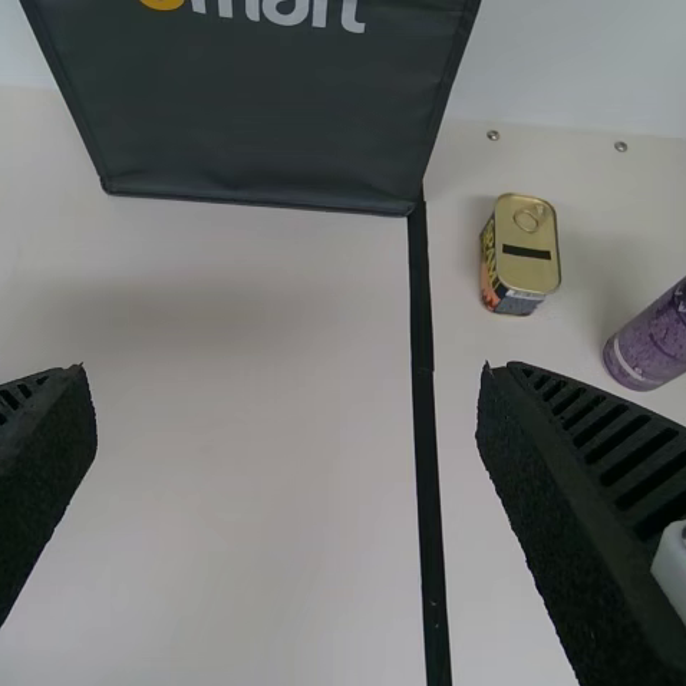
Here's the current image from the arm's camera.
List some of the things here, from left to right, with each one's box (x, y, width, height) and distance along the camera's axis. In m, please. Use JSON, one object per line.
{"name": "black fabric bag", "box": [22, 0, 457, 215], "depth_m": 0.433}
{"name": "gold tin can", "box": [481, 194, 80, 122], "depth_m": 0.478}

